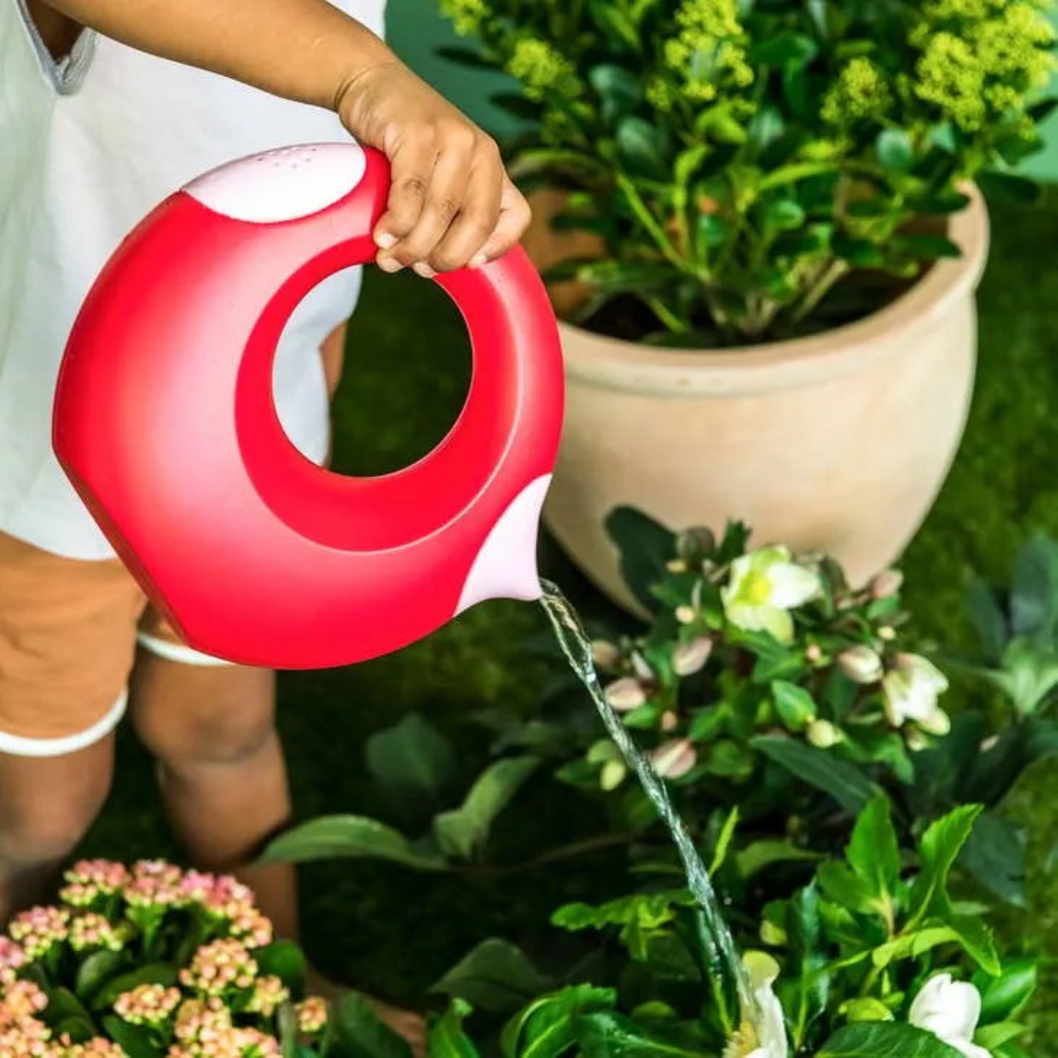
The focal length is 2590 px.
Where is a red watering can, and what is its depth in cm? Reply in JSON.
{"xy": [235, 452], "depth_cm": 129.1}
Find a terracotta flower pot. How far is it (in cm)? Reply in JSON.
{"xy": [776, 428], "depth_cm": 186.7}
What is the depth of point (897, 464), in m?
1.936
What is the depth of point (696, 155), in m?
1.778
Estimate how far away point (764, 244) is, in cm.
183.6
